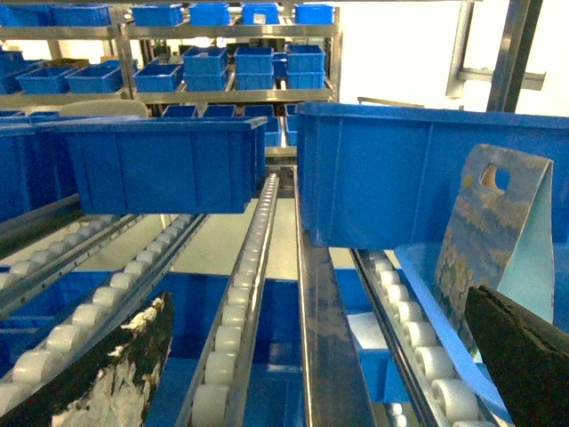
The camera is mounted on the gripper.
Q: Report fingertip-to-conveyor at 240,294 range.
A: About 12.2 inches
